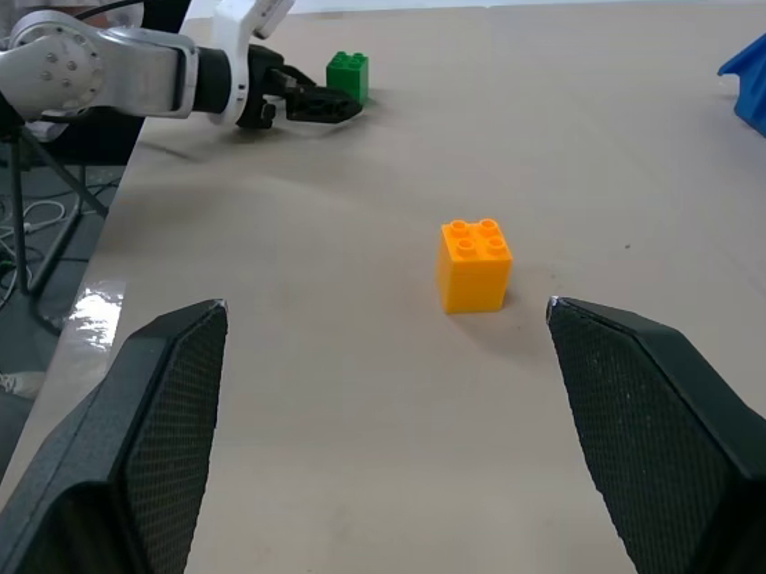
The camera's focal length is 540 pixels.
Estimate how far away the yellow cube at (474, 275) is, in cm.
26.1
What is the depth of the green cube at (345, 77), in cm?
44.8
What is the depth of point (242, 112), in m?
0.415
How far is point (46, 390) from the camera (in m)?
0.262
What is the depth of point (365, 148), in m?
0.413
